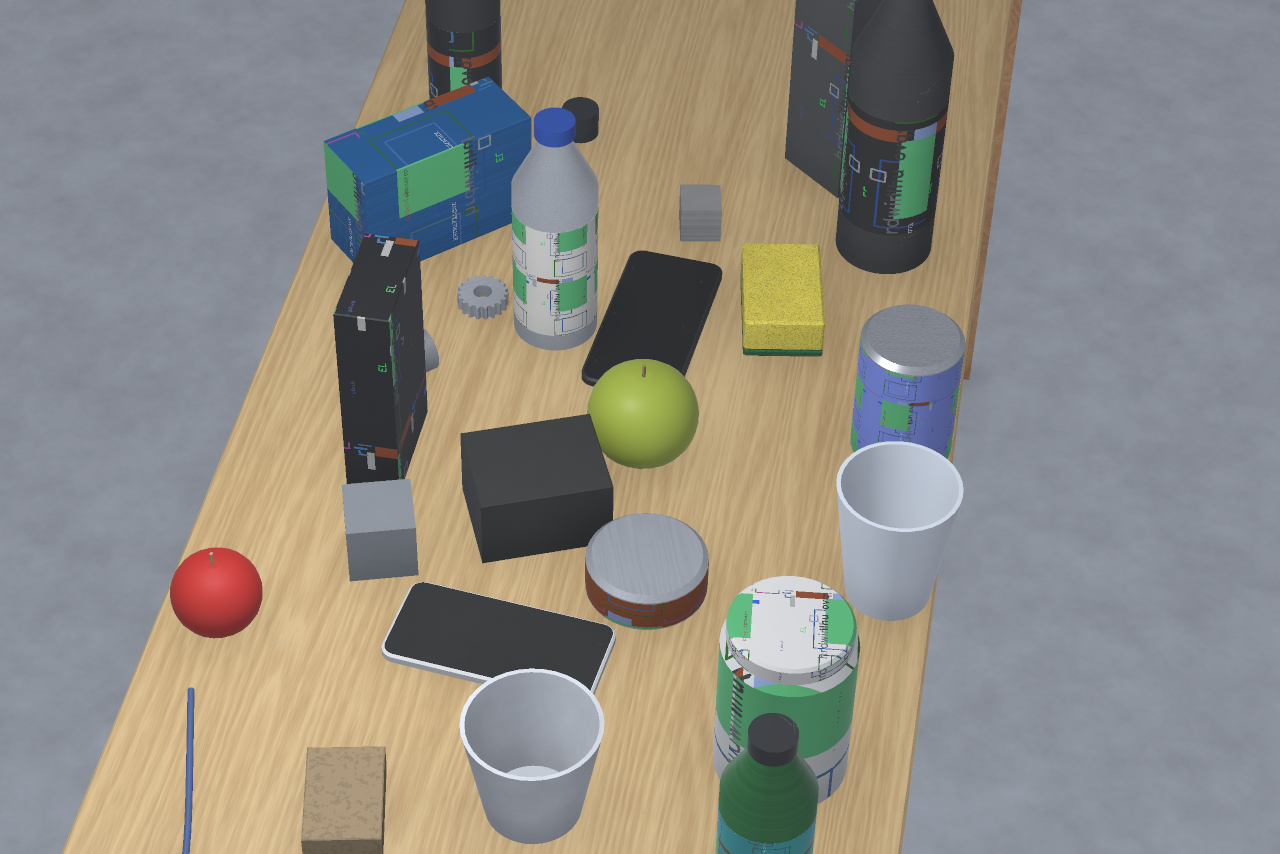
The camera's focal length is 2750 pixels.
Q1. camera to the cube at (380, 529) distance pls
Measure in feet. Roughly is fine. Say it as you would aloud.
A1. Six feet

Q2. For the log: distance between the surface at (940, 689) and the box at (344, 800) (feet)? Roughly is fine. Say it as you would aloud.
A2. Four feet

Q3. Length of the straight line joining the cube at (380, 529) and the bottle at (555, 238) (feet)? Roughly is fine. Say it as you would aloud.
A3. One foot

Q4. closest to cam between the bottle at (555, 238) and the surface at (330, 812)?
A4. The surface at (330, 812)

Q5. Which has the lower depth value, the box at (344, 800) or the surface at (940, 689)?
A5. The box at (344, 800)

Q6. How much distance lies between the can at (646, 571) and the surface at (679, 288), point to point (feet)? Roughly is fine. Say it as you would aloud.
A6. One foot

